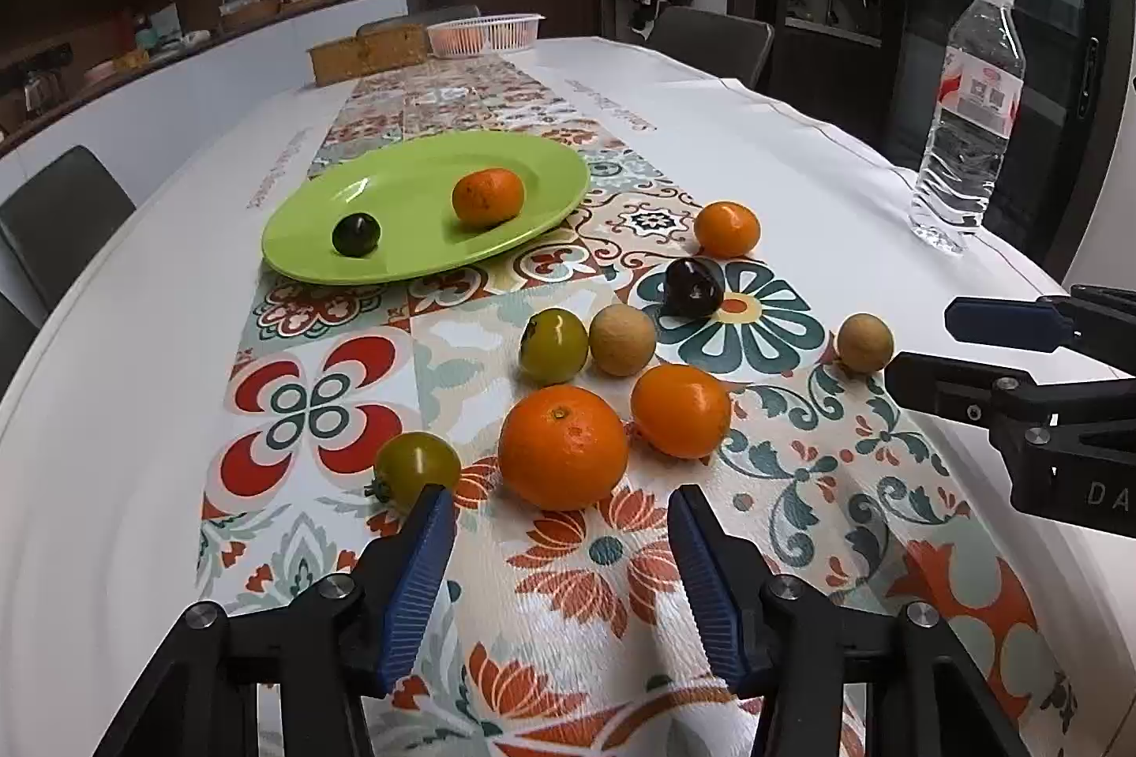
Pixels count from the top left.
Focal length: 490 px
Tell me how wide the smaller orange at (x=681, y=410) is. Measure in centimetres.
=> About 3.4 cm, judging by the image.
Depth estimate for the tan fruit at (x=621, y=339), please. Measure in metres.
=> Around 0.179 m.
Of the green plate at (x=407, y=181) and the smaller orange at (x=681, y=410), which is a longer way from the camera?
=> It's the green plate.
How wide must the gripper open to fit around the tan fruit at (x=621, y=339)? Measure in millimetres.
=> The tan fruit at (x=621, y=339): about 26 mm.
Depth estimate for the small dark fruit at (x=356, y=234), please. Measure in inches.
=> That's 9.7 in.
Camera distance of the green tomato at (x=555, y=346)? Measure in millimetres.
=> Looks like 176 mm.
